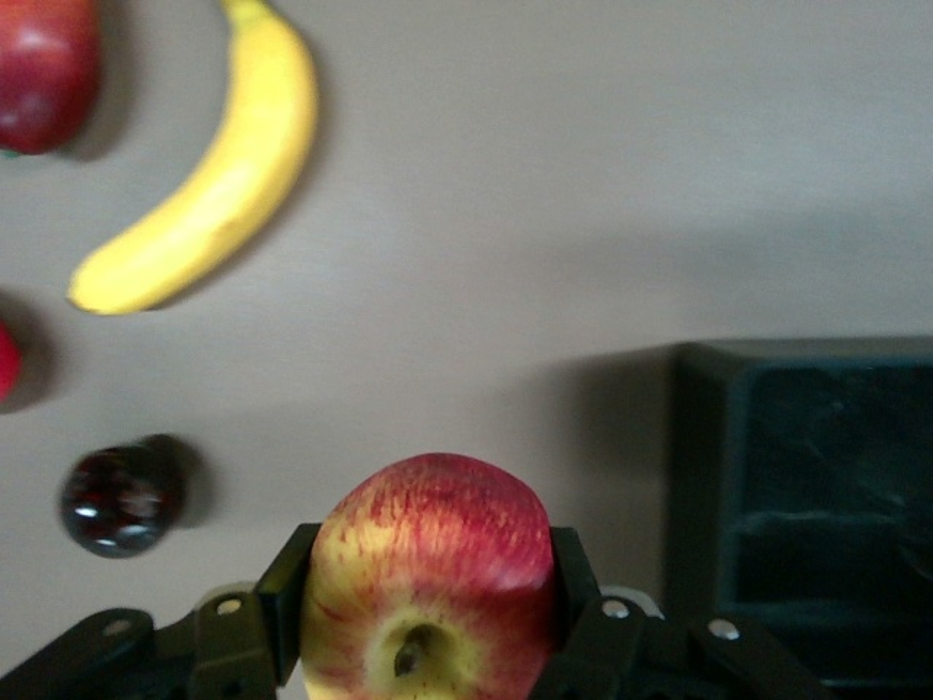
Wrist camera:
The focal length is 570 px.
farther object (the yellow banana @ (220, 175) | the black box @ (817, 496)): The black box.
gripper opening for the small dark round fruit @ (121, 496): 0.060m.
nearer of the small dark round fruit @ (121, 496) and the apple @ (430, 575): The apple.
